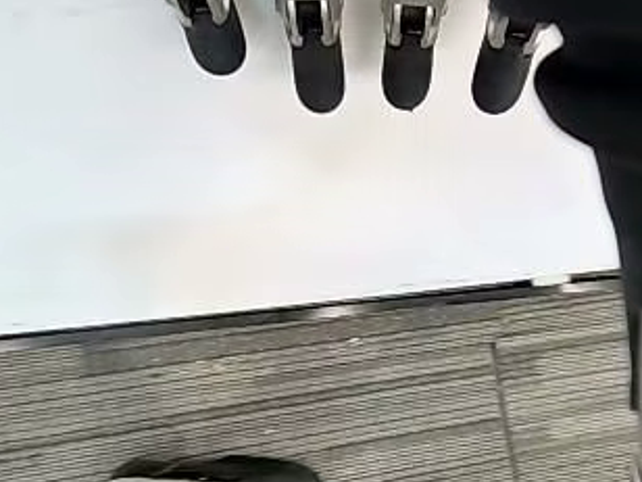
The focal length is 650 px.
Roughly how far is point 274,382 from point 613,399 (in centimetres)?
33.6

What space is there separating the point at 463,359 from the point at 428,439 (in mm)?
81

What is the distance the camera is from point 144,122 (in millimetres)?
181

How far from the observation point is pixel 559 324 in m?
0.638

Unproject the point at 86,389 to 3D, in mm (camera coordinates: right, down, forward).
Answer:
(-191, 122, 549)

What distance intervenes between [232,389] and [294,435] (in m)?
0.067

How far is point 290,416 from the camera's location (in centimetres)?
57.0

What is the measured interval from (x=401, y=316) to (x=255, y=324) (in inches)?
5.36

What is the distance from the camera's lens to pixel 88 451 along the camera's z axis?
1.765ft

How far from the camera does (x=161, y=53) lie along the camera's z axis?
0.166 m

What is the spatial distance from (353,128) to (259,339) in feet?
1.331

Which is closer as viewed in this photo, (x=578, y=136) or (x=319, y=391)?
(x=578, y=136)

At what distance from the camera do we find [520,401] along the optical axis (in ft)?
2.005

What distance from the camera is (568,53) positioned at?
6.2cm

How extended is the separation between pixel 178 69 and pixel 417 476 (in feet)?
1.622

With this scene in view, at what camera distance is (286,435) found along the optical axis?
0.566 meters

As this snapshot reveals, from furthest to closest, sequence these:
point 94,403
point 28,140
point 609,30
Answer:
point 94,403 > point 28,140 > point 609,30

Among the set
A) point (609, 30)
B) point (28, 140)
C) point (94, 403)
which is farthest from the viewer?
point (94, 403)

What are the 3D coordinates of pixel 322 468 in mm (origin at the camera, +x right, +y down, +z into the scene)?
(1, 197, 564)

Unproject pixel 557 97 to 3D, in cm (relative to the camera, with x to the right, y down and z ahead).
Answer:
(2.3, -1.4, 6.3)

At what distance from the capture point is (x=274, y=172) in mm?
212

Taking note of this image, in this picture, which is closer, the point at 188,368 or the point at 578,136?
the point at 578,136
